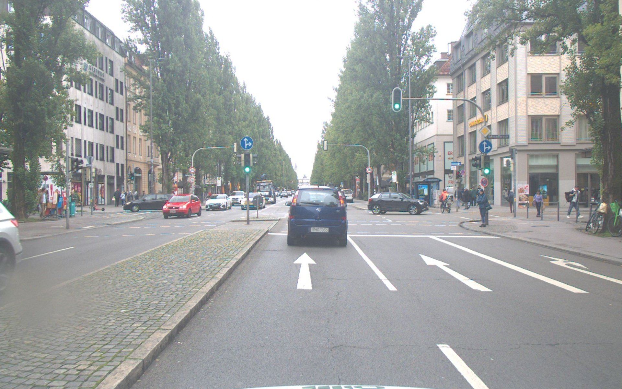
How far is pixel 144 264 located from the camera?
9.97 meters

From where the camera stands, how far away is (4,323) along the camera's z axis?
5.71 meters

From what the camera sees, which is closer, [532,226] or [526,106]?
[532,226]

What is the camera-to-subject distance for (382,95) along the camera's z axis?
59.9 meters

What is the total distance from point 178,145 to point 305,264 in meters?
51.3

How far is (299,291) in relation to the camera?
26.1 ft

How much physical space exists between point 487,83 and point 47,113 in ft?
127

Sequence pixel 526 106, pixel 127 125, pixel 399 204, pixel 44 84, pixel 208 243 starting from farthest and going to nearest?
1. pixel 127 125
2. pixel 526 106
3. pixel 399 204
4. pixel 44 84
5. pixel 208 243

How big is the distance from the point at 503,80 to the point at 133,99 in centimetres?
3988

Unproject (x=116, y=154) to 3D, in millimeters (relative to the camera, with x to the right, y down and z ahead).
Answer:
(-24457, -4283, 64181)

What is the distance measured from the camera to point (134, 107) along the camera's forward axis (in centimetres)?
7190

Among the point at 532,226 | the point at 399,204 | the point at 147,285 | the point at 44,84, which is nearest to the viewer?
the point at 147,285

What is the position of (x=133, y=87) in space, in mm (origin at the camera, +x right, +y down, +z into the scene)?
(-21634, -11749, 62172)

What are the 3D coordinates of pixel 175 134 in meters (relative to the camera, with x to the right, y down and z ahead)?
(-16.13, -6.19, 59.86)

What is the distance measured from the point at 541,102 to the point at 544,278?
1517 inches

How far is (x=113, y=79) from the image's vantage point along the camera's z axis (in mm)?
63382

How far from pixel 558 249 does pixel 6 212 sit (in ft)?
43.6

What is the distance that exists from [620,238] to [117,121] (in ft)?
196

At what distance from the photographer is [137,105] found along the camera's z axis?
199ft

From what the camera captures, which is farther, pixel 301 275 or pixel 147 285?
pixel 301 275

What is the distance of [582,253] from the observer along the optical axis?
13419mm

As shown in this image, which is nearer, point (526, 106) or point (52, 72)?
point (52, 72)

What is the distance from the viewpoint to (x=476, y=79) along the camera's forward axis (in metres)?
53.8
